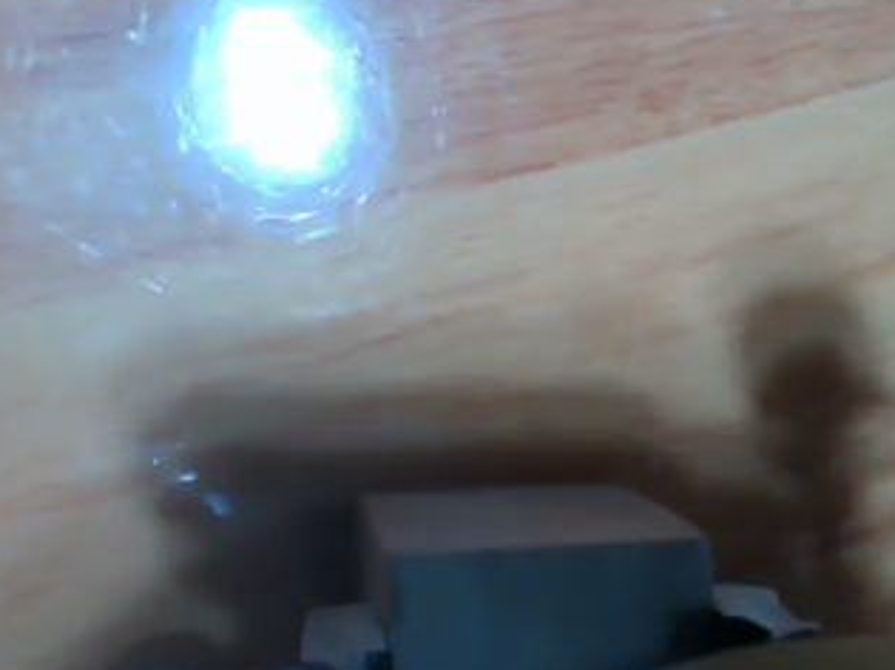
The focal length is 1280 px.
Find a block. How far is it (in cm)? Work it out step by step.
Location: (538, 586)
Endpoints: (376, 614), (711, 604)
Apparent size = √((711 - 376)² + (614 - 604)²) = 335 px
True size ≈ 4.6 cm
Depth = focal length · true size / apparent size = 1280 · 4.6 / 335 = 17.6 cm
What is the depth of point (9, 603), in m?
0.237
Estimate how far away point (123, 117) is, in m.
0.233
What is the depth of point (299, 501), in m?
0.239
